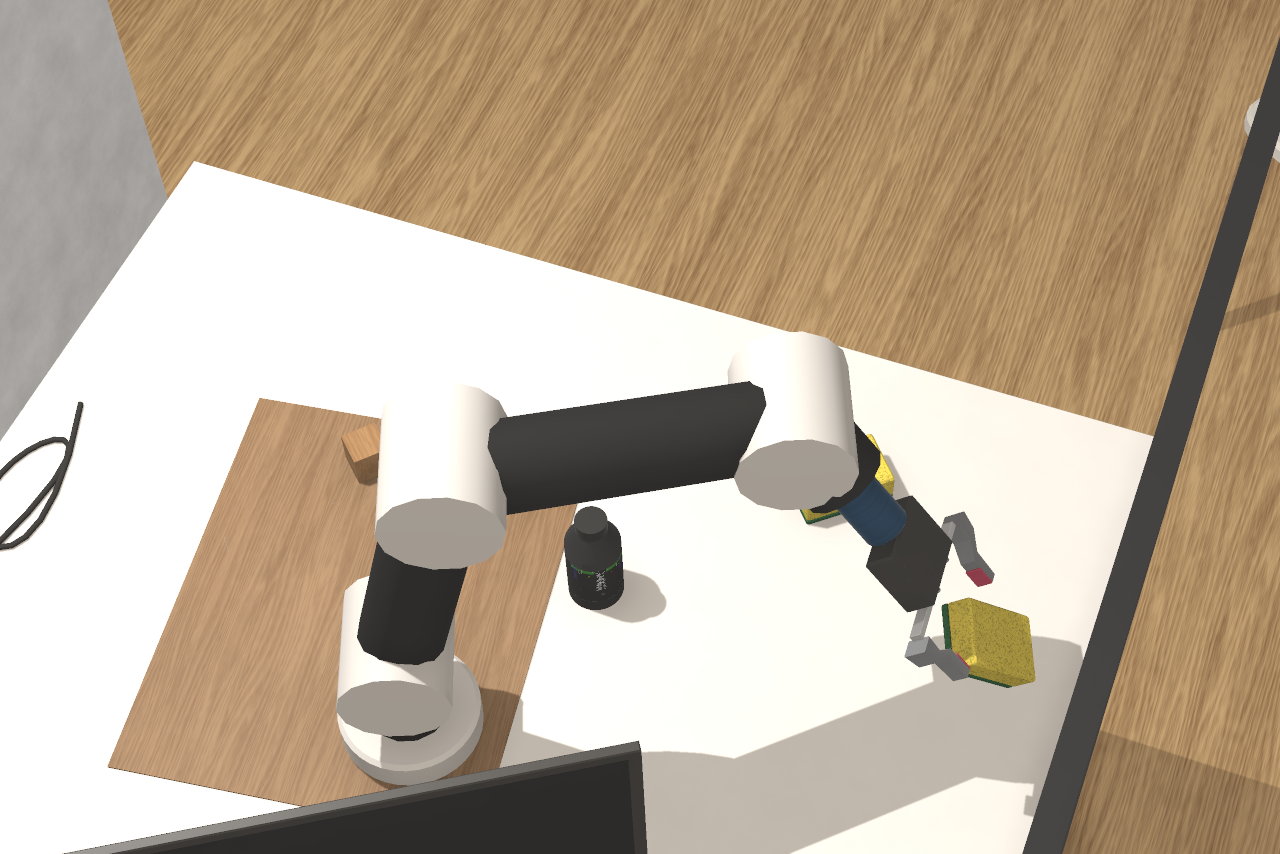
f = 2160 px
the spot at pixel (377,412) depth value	2.16 m
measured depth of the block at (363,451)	2.09 m
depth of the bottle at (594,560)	1.95 m
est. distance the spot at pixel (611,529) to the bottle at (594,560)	0.03 m
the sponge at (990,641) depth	1.82 m
